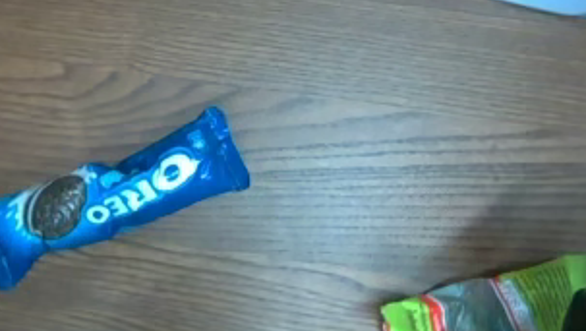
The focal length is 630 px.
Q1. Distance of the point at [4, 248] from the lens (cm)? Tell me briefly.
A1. The estimated depth of the point at [4, 248] from the camera is 40.2 centimetres.

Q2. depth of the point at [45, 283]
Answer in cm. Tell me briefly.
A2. The range from the camera to the point at [45, 283] is 43.6 centimetres.

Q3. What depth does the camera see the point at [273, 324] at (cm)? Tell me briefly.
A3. From where the picture was taken, the point at [273, 324] is about 45.4 centimetres away.

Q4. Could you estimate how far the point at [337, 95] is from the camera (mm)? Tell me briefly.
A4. The camera is separated from the point at [337, 95] by 474 millimetres.

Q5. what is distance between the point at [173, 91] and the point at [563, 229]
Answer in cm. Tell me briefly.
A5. distance from the point at [173, 91] to the point at [563, 229] is roughly 30.1 centimetres

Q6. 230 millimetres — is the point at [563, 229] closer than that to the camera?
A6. no

